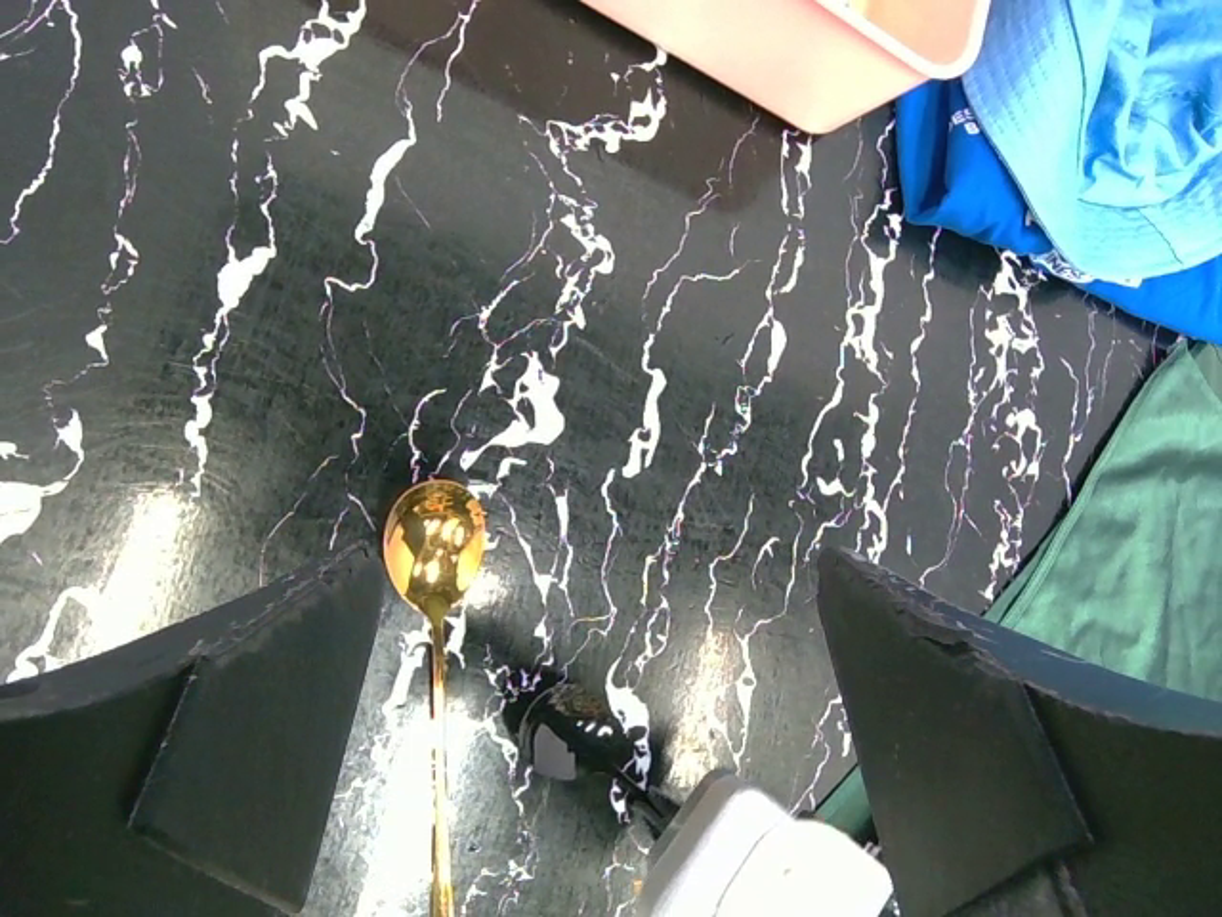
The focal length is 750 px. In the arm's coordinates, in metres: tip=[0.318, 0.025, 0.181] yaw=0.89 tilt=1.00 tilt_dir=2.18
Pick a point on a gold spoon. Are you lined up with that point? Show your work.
Gold spoon: at (434, 526)
Spot straight below the gripper: (459, 541)
Error right in the image ~ -0.009 m
Error up in the image ~ 0.005 m
Image right, in the arm's axes = (cos(yaw), sin(yaw)) = (cos(0.89), sin(0.89)) = (0.629, 0.777)
Image up, in the arm's axes = (-sin(yaw), cos(yaw)) = (-0.777, 0.629)
Move = error right * image right + error up * image up = -0.009 * (0.629, 0.777) + 0.005 * (-0.777, 0.629) = (-0.010, -0.004) m
Target = tip + move = (0.318, 0.025) + (-0.010, -0.004) = (0.308, 0.021) m
Distance to move = sqrt((-0.010)**2 + (-0.004)**2) = 0.011 m
Lined up (within 0.02 m)? 0.011 < 0.02, so yes
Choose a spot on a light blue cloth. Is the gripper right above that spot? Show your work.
Light blue cloth: at (1093, 94)
Spot straight below the gripper: (459, 541)
Error right in the image ~ 0.318 m
Error up in the image ~ 0.233 m
Image right, in the arm's axes = (cos(yaw), sin(yaw)) = (cos(0.89), sin(0.89)) = (0.629, 0.777)
Image up, in the arm's axes = (-sin(yaw), cos(yaw)) = (-0.777, 0.629)
Move = error right * image right + error up * image up = 0.318 * (0.629, 0.777) + 0.233 * (-0.777, 0.629) = (0.019, 0.394) m
Target = tip + move = (0.318, 0.025) + (0.019, 0.394) = (0.337, 0.419) m
Distance to move = sqrt(0.019**2 + 0.394**2) = 0.394 m
Lined up (within 0.02 m)? 0.394 >= 0.02, so no
